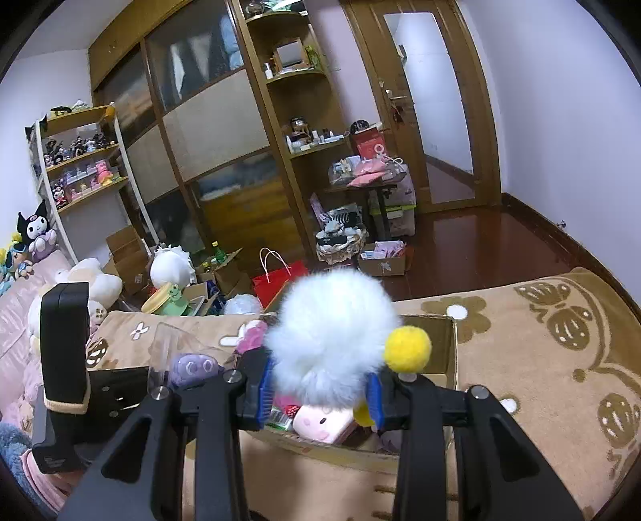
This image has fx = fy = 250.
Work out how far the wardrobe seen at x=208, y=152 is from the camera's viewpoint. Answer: 1.22 m
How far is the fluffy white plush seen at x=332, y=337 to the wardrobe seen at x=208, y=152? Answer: 1.46 m
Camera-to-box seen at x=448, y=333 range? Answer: 0.23 m
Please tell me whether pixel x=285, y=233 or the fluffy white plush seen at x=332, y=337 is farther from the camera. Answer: Pixel x=285, y=233
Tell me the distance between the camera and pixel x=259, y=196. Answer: 1.41 m
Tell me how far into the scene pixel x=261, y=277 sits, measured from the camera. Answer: 1.01 m
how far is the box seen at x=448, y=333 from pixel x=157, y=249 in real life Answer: 1.27 m
